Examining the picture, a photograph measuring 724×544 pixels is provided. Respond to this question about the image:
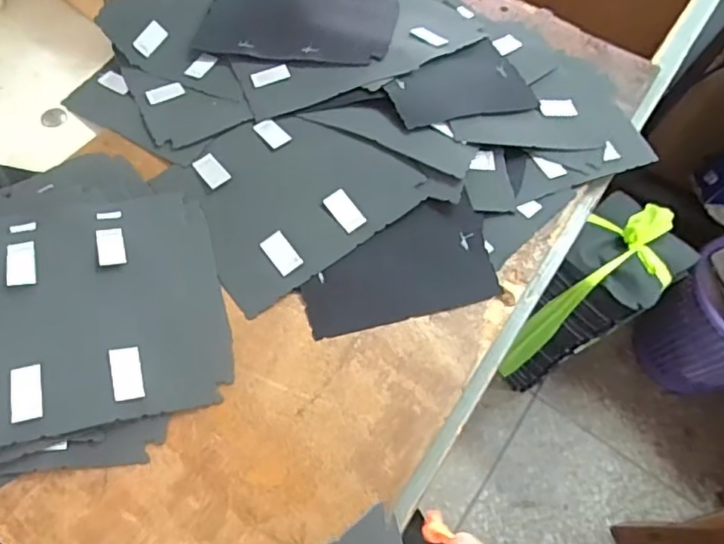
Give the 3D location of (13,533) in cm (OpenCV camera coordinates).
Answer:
(-22.5, 17.0, 33.3)

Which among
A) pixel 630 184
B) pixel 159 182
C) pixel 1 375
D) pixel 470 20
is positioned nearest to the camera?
pixel 1 375

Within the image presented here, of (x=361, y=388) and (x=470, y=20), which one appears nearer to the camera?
(x=361, y=388)

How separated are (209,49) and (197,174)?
6.71 inches

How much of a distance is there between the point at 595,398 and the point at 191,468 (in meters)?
1.171

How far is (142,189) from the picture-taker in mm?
462

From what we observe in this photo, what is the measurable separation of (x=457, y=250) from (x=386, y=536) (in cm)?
26.3

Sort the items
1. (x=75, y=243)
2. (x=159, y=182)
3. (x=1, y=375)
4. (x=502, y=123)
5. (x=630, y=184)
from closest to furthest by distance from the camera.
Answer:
(x=1, y=375)
(x=75, y=243)
(x=159, y=182)
(x=502, y=123)
(x=630, y=184)

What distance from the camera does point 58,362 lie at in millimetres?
365

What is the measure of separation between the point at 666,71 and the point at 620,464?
879mm

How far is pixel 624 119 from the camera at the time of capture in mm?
627

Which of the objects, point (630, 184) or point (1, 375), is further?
point (630, 184)

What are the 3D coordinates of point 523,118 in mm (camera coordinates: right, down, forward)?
(157, -154, 580)

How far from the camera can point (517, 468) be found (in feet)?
4.061

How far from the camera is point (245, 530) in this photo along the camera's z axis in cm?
36.3

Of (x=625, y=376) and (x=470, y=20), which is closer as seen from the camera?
(x=470, y=20)

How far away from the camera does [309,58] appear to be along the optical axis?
0.552 m

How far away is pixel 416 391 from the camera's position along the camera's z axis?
430 mm

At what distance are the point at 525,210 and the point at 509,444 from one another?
86.5 centimetres

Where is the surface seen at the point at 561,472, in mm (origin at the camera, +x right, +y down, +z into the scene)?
(402, 413, 1247)

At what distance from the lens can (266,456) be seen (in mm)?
385

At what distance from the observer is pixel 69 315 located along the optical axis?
382 millimetres

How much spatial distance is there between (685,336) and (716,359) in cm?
8.1
